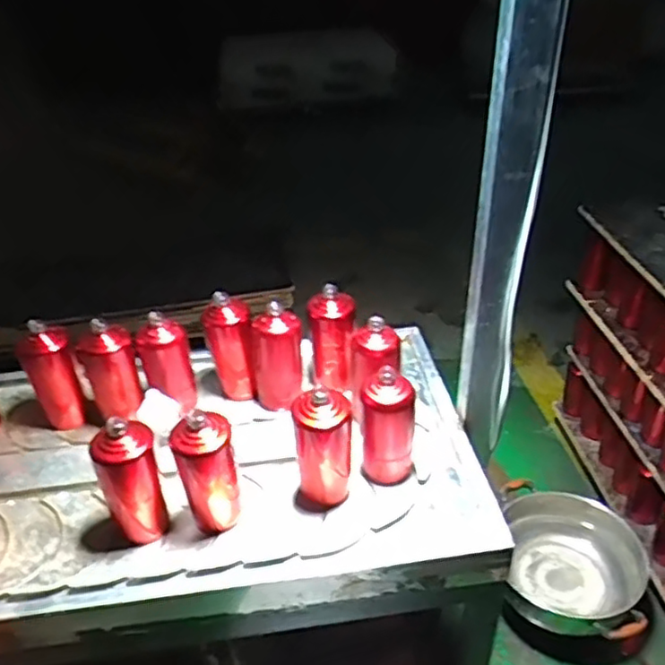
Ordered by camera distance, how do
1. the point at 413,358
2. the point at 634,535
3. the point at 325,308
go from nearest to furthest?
the point at 325,308
the point at 413,358
the point at 634,535

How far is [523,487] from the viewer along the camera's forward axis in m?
1.65

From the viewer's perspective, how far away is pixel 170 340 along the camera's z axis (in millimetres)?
1117

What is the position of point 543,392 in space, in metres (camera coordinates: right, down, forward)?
(0.734, 0.207, 2.299)

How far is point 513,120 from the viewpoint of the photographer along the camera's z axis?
2.752ft

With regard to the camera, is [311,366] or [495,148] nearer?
[495,148]

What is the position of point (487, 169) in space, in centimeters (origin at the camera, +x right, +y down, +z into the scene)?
(20.9, -21.9, 89.0)

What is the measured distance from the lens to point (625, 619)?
4.466ft

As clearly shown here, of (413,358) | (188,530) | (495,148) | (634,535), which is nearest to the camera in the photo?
(495,148)

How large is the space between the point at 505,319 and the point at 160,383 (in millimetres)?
590

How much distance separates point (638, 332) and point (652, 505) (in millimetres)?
501

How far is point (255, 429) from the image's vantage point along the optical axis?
3.770 ft

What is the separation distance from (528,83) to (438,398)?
0.54 m

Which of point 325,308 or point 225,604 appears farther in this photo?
point 325,308

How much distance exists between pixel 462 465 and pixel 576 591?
71.3cm

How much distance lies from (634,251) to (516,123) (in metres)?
0.92

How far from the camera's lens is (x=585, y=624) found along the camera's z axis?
4.600 ft

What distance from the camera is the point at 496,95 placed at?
847mm

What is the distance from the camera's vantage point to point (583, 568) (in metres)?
1.56

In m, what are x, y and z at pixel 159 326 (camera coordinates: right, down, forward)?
(-0.290, -0.010, 1.104)

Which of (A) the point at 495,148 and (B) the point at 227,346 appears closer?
(A) the point at 495,148

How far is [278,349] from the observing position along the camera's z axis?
1.12m

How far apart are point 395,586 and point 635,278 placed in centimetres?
103.9
